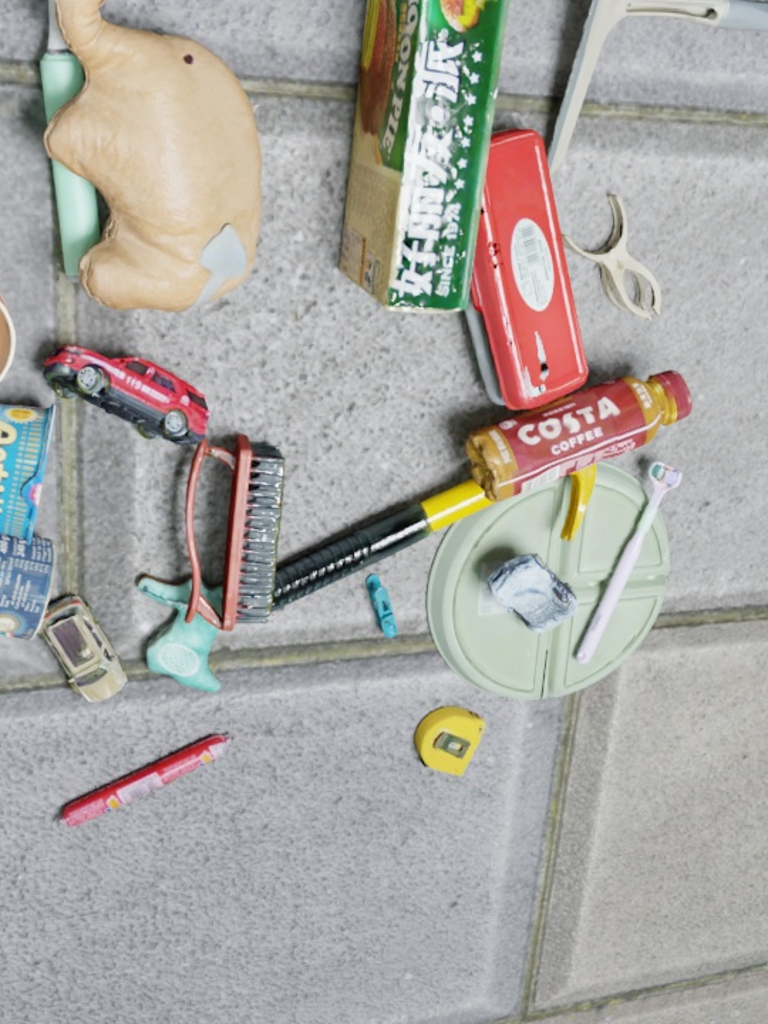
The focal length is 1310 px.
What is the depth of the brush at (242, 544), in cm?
96.7
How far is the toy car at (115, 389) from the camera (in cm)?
91.2
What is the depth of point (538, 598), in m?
1.045
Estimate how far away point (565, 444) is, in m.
0.972
